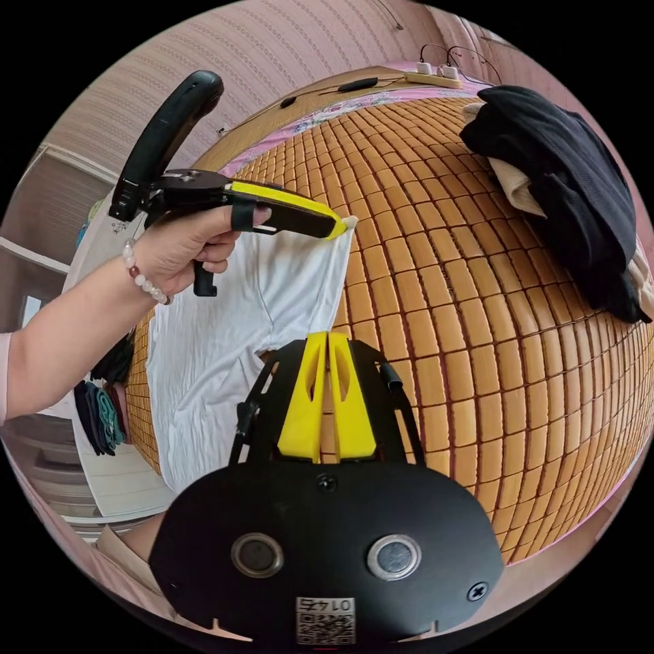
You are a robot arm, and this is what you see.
The camera sees the point at column 337, row 189 at a depth of 21.9 cm.
The point at column 439, row 221 is at a depth of 15.7 cm.
Between the point at column 385, row 172 and the point at column 210, row 253, the one lying at greater depth is the point at column 385, row 172.
The additional distance from the camera to the point at column 218, row 263, beyond the point at column 448, row 434, is 3.7 cm.
The distance from the camera to the point at column 378, row 281 is 17.4 cm.
